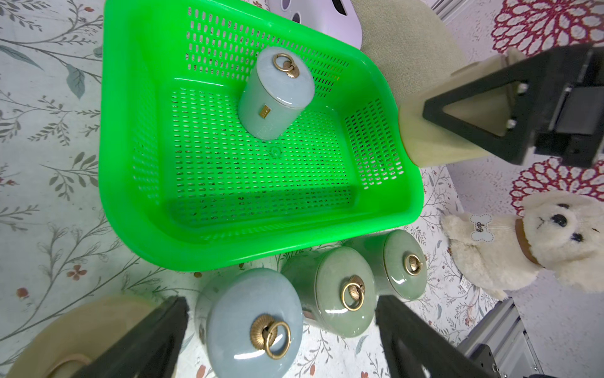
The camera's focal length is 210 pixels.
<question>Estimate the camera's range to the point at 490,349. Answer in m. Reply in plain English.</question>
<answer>Seen from the camera, the point at 490,349 lies at a depth of 0.440 meters.</answer>
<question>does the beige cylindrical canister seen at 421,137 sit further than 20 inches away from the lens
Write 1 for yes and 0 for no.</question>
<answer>0</answer>
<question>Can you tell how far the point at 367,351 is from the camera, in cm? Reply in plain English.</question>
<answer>In camera coordinates, the point at 367,351 has a depth of 30.3 centimeters.</answer>
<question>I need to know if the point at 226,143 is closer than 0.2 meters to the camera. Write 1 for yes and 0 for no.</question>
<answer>0</answer>
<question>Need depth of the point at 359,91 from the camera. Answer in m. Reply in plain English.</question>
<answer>From the lens, the point at 359,91 is about 0.369 meters away.</answer>
